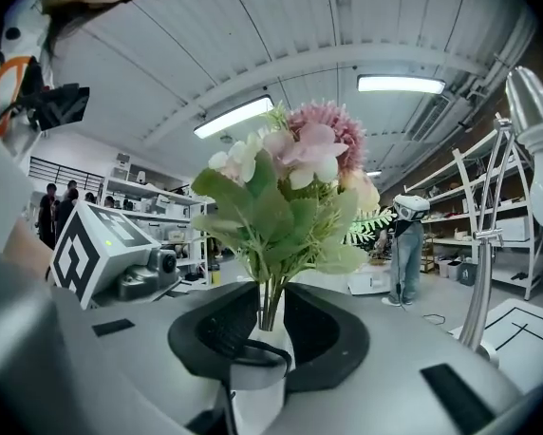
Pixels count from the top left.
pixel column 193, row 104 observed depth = 146 cm
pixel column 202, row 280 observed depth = 274 cm
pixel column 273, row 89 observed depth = 147 cm
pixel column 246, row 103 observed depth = 135 cm
